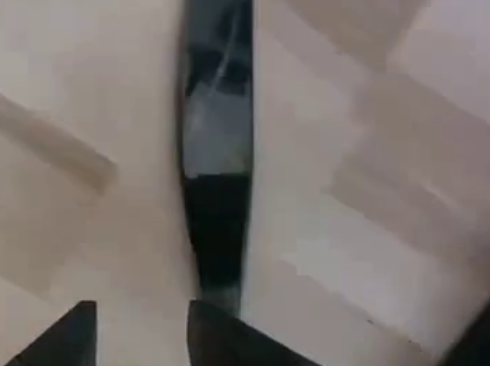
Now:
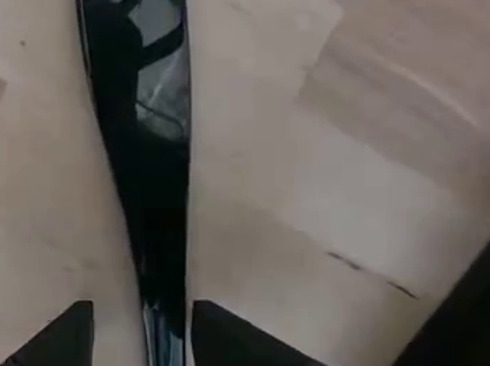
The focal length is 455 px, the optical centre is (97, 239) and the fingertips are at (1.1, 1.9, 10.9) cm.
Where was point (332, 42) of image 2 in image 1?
[357, 150]
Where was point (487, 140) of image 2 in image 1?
[473, 229]
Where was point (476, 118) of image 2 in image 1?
[465, 213]
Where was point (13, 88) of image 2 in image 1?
[122, 169]
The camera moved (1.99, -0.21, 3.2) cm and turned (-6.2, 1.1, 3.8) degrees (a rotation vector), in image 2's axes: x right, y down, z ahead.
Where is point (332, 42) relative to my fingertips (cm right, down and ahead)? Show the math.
Same point in image 1: (357, 150)
Lens distortion: small
With the camera's turn undone = (357, 150) rotated by (6.2, -1.1, -3.8) degrees = (345, 82)
Shift in y = 82 - 42 = 40 px
Pixels from centre = 82 - 239 = -157 px
Depth = (focal length * move down - pixels from centre * move ahead) / shift = (455 * (-0.21) - (-157) * 3.2) / 40 = (-95.55 - (-502.4)) / 40 = 406.85 / 40 = 10.2 cm
Right of the camera = (x - centre x) * depth / focal length = (332 - 97) * 10.2 / 455 = 5.3 cm
Down from the camera = (y - centre y) * depth / focal length = (42 - 239) * 10.2 / 455 = -4.4 cm
From the fingertips = (right, down, depth) - fingertips = (5.3, -4.4, 10.2) - (1.1, 1.9, 10.9) = (4.2, -6.3, -0.7) cm
Between the fingers? no
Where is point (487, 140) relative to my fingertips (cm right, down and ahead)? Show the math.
Same point in image 1: (473, 229)
Lens distortion: small, but the shift is too small to rely on once the turn is undone
Depth ~ 10.6 cm
Right of the camera = (x - centre x) * depth / focal length = (487 - 97) * 10.6 / 455 = 9.1 cm
Down from the camera = (y - centre y) * depth / focal length = (140 - 239) * 10.6 / 455 = -2.3 cm
From the fingertips = (right, down, depth) - fingertips = (9.1, -2.3, 10.6) - (1.1, 1.9, 10.9) = (8.0, -4.2, -0.3) cm
Between the fingers? no
